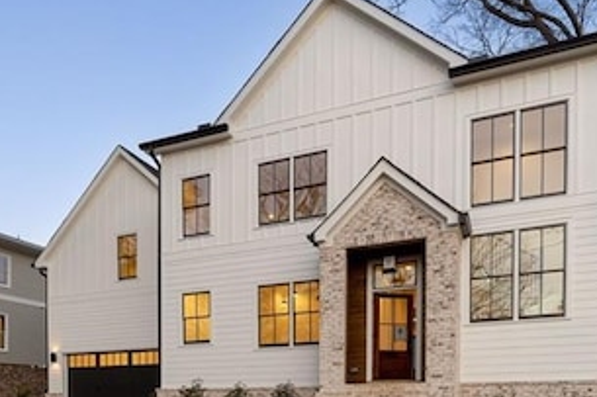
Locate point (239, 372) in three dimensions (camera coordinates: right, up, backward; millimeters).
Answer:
(-1470, -4208, -15272)

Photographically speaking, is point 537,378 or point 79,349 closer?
point 537,378

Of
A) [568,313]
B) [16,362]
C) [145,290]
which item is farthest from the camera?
[16,362]

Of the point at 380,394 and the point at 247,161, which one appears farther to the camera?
the point at 247,161

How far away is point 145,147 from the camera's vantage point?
17.1 metres

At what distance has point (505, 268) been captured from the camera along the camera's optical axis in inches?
514

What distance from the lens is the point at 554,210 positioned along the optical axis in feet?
41.6

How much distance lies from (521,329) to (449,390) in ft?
6.17

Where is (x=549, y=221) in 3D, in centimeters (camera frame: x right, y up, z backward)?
(478, -44, -1271)

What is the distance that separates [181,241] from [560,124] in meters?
9.42

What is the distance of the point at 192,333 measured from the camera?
1614 centimetres

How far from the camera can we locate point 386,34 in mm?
14418

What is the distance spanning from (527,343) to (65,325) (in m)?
13.7

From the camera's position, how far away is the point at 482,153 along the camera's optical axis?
13486mm

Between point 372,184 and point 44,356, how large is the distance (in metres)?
22.0

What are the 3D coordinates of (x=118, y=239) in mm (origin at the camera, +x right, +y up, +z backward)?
(-5641, -1277, -19082)

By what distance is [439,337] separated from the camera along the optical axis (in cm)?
1255

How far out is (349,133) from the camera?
14704 mm

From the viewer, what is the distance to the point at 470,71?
1330 cm

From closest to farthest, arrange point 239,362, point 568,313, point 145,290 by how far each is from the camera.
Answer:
point 568,313 < point 239,362 < point 145,290

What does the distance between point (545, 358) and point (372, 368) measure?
3.54 meters

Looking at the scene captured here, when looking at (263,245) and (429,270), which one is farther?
(263,245)

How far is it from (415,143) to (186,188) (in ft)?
20.5
